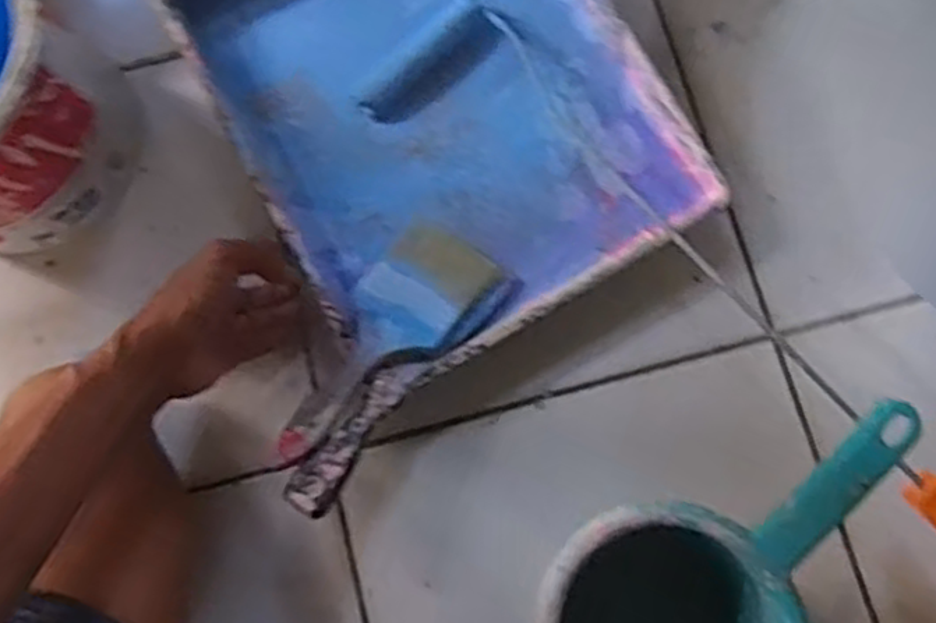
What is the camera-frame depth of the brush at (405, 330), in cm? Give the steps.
Edge pixels: (282, 458), (487, 255)
Real span across the line of sight ≈ 18.9 cm
Apparent span = √((487 - 282)² + (458 - 255)²) = 289 px
Focal length ≈ 880 px
Distance = focal length × real span / apparent span = 880 × 18.9 / 289 = 57.6 cm
